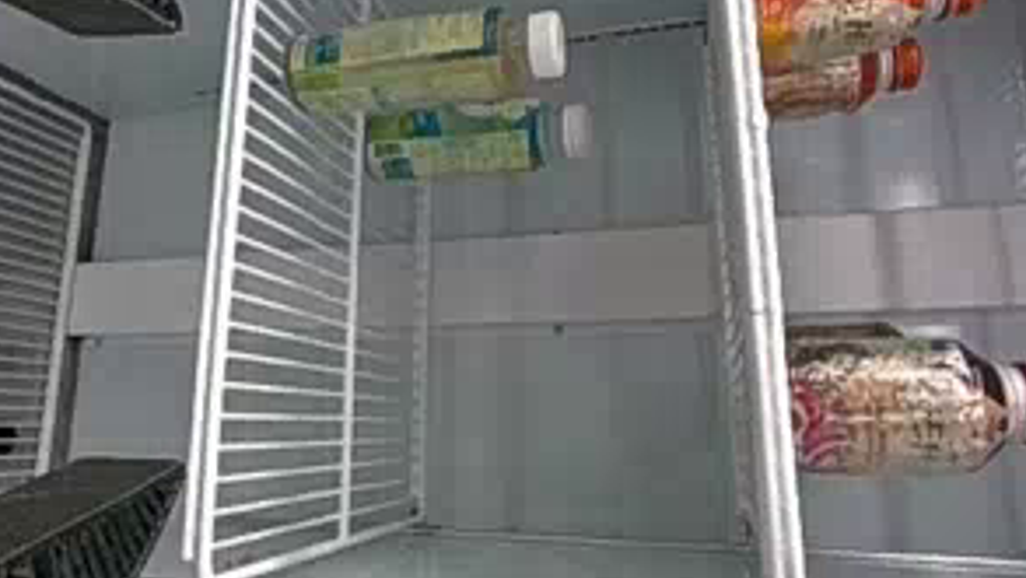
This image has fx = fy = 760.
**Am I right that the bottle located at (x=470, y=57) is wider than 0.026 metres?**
Yes.

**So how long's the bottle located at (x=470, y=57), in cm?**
18.0 centimetres.

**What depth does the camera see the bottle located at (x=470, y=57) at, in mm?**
466 millimetres.

